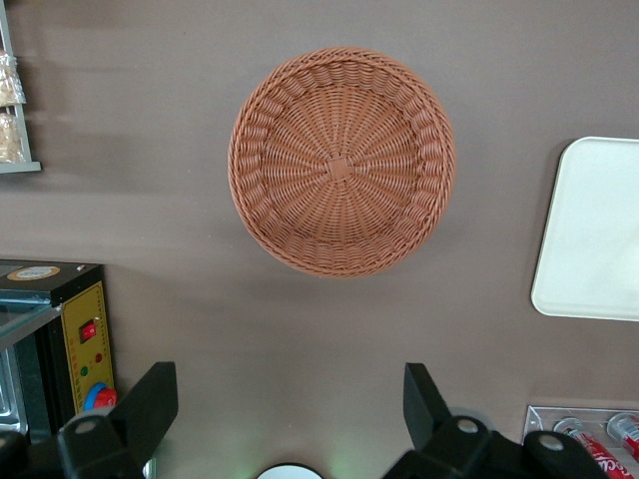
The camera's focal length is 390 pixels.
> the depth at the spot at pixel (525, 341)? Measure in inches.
I'd say 24.1 inches.
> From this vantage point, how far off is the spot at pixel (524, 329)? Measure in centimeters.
Approximately 60.8 centimeters.
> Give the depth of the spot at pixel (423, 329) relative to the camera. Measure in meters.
0.614 meters.
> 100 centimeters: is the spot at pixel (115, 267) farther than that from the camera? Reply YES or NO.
NO
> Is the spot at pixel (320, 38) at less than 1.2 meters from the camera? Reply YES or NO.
YES
